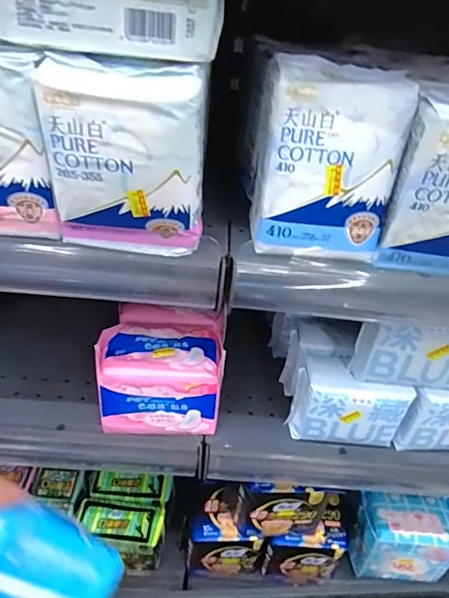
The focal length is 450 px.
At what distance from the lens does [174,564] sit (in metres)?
0.68

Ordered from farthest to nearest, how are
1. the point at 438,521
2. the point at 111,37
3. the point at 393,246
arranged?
the point at 438,521 > the point at 393,246 > the point at 111,37

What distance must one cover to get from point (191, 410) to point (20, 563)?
0.21m

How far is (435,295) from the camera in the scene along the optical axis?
1.183 feet

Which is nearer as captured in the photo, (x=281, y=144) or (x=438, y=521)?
(x=281, y=144)

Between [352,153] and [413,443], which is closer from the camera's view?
[352,153]

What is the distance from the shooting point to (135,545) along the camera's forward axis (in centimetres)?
61.8

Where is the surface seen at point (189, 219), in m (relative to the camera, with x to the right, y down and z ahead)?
(-0.025, -0.057, 0.320)

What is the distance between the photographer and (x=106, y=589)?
33.6 cm

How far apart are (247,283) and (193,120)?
122 millimetres

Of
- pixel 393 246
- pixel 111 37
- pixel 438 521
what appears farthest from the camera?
pixel 438 521

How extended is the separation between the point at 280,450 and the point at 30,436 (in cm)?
27.1

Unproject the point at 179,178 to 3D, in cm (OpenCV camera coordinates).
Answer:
(-2.9, -7.9, 29.2)

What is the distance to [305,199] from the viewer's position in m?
0.32

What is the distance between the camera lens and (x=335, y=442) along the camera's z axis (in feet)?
1.61

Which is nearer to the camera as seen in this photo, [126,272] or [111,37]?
[111,37]

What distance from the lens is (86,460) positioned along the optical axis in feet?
1.61

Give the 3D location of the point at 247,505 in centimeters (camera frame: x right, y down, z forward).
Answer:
(3.0, 26.7, 57.7)

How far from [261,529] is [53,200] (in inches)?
20.48

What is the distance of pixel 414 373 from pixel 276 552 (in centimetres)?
36.5

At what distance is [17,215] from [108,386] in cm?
19.4

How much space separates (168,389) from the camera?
1.472ft

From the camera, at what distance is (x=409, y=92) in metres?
0.29
